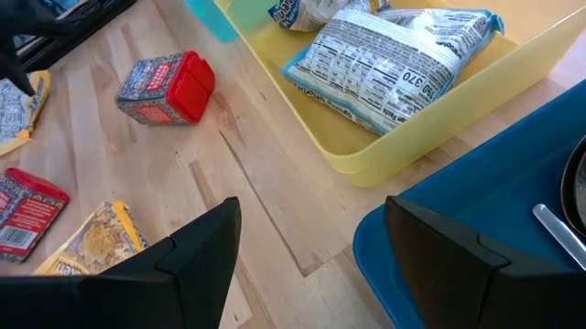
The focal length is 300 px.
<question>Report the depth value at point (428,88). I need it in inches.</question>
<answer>about 7.4 in</answer>
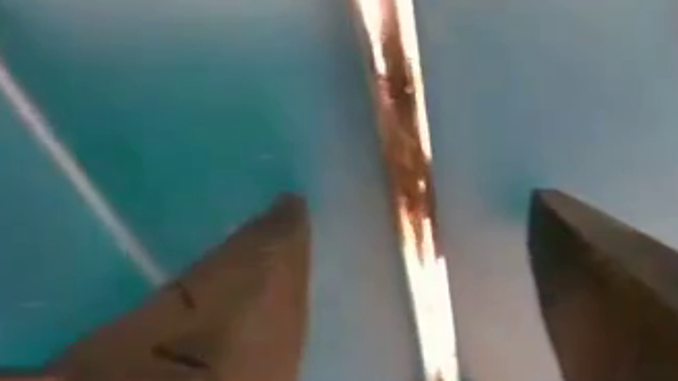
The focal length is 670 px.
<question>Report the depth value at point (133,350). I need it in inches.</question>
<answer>about 2.5 in</answer>
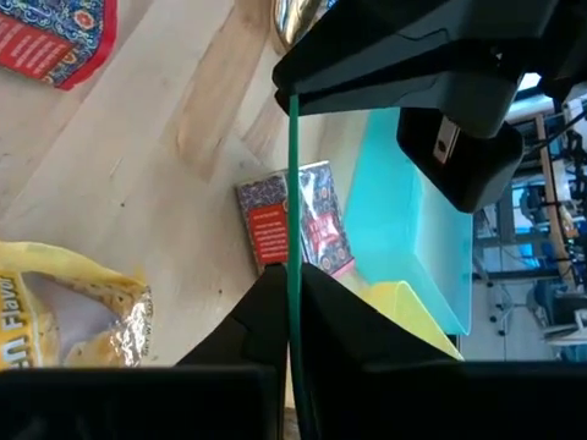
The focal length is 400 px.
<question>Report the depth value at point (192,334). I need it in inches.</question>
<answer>about 8.8 in</answer>
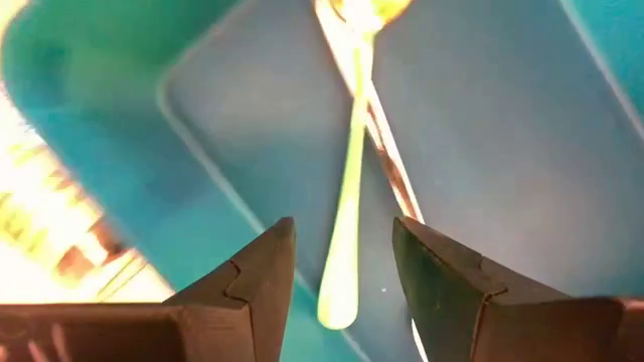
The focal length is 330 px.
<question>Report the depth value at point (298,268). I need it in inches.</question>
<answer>about 6.5 in</answer>
